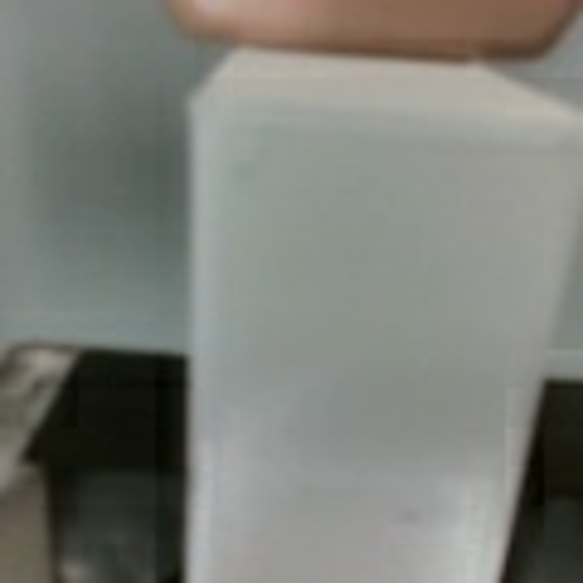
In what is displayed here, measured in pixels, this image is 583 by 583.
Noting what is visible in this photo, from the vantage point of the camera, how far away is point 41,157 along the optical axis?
171 mm

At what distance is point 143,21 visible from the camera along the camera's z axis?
15.7 cm

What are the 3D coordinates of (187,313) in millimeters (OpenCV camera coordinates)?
(-32, 0, 182)

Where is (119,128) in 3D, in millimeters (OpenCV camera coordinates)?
(-44, -41, 165)

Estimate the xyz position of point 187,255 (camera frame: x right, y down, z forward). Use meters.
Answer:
(-0.031, -0.014, 0.177)

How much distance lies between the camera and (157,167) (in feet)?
0.552

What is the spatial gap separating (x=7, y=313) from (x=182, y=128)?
0.216 feet

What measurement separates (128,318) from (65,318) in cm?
1.6

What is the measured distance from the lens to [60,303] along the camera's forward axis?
0.604ft

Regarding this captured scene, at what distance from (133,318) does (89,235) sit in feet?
0.076

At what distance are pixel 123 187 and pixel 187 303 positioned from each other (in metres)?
0.032

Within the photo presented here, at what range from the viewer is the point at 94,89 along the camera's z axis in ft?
0.534

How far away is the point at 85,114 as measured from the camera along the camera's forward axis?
0.542ft

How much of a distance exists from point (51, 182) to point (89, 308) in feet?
0.105

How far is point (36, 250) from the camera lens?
17.9 centimetres

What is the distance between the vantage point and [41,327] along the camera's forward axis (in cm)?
18.7

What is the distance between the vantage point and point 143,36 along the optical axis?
0.518 feet
